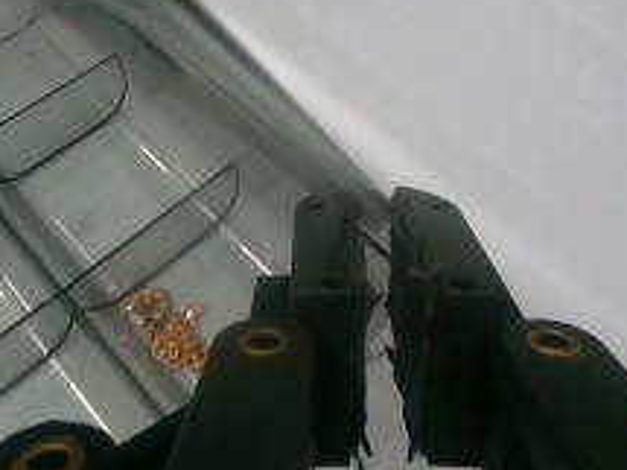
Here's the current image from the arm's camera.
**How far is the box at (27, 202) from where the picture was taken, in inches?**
7.9in

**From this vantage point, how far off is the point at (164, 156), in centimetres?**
21.0cm

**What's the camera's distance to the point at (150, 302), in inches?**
7.3in

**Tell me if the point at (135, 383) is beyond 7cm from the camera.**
yes

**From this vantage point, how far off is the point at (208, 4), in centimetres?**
24.9cm

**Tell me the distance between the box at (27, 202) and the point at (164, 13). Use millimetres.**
96mm

